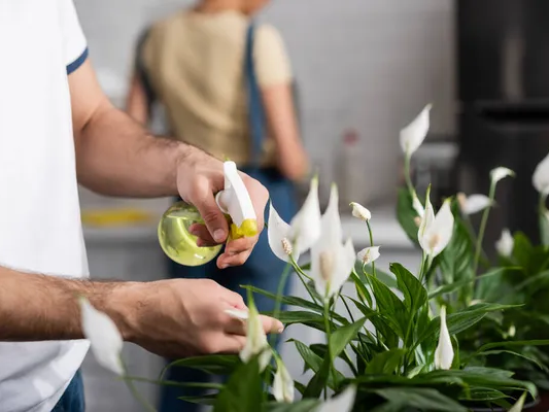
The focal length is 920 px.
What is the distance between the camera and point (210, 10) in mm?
2481

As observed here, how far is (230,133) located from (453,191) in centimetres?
76

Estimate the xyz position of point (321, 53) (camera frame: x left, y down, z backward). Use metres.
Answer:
(-0.17, -0.53, -3.21)

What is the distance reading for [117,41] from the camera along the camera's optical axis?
132 inches

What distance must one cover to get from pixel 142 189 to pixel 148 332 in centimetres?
47

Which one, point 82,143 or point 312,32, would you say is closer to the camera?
point 82,143

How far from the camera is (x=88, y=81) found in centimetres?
127

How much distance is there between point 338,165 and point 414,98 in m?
0.35

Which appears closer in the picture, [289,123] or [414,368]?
[414,368]

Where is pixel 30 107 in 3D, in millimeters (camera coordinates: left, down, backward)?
(294, -118, -1111)

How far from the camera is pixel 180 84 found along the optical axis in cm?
257

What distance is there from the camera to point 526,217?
249cm

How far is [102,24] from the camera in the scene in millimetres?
3340

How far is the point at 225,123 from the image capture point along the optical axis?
2.52 metres

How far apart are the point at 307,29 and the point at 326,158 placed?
0.45 m

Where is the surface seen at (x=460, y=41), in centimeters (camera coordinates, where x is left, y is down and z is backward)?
(-52, -45, -255)

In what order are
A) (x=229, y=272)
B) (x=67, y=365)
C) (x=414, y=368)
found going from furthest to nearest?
1. (x=229, y=272)
2. (x=67, y=365)
3. (x=414, y=368)

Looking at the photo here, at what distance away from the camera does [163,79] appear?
8.43ft

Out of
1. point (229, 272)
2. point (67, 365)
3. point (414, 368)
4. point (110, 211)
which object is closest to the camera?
point (414, 368)

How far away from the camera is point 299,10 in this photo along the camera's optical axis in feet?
10.6

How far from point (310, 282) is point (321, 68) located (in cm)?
237

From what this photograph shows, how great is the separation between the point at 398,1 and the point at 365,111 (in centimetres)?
39

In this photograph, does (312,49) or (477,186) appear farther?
(312,49)
